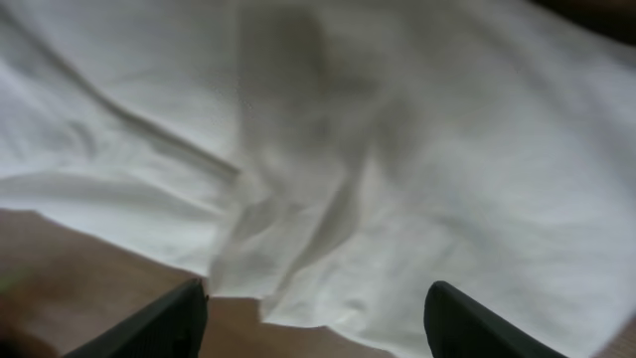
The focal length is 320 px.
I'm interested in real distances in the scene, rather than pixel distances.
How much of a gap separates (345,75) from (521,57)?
70mm

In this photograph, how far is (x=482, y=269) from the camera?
0.521ft

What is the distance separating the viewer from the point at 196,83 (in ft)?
0.520

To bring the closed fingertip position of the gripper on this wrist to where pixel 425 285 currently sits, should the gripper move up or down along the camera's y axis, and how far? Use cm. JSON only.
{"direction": "down", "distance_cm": 2.2}

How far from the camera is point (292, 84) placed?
14.9 cm

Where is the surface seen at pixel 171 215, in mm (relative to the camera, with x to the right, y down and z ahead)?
(-84, 22, 188)

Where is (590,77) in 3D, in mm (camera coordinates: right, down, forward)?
(107, -39, 124)

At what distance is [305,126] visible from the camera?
154mm

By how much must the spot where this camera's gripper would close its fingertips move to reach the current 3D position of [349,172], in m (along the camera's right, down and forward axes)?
(0.017, -0.038, 0.062)

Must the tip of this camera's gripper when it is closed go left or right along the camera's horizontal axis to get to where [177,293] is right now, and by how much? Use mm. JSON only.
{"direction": "left", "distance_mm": 34}

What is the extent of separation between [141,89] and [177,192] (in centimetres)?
5.7

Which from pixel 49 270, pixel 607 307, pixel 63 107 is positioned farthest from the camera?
pixel 49 270

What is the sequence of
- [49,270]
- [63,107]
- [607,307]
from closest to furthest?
1. [607,307]
2. [63,107]
3. [49,270]

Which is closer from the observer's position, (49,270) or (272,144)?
(272,144)

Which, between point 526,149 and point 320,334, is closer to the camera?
point 526,149

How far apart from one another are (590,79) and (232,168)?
161 mm

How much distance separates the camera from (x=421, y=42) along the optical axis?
0.132 metres

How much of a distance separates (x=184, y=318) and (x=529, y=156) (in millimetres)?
144

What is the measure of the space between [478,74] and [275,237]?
0.411 feet

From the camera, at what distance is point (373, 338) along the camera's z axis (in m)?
0.187

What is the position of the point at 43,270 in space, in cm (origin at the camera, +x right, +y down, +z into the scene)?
(-19.5, 6.7, 22.9)

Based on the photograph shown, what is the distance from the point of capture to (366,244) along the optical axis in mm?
167

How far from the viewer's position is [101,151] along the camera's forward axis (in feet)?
0.603

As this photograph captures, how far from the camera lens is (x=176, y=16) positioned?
0.491 ft

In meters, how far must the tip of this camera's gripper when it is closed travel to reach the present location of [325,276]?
0.087
